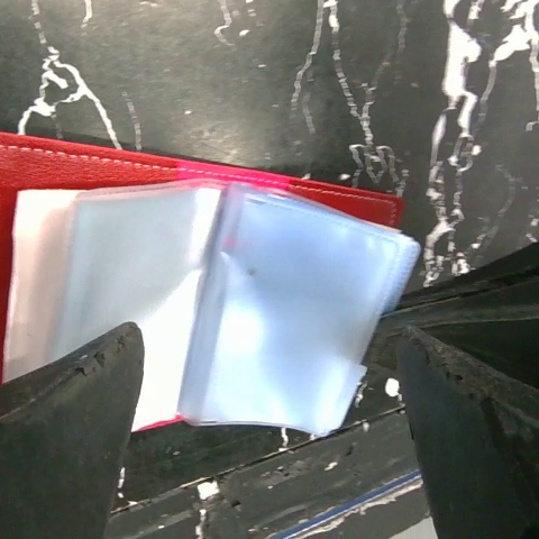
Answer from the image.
Question: Is the red cover at (x=9, y=163) to your left, gripper-wise? Write 1 for yes and 0 for no.
Answer: 1

Question: From the camera, how far is the red cover at (x=9, y=163)? Tell me briefly.
Answer: Roughly 13.2 cm.

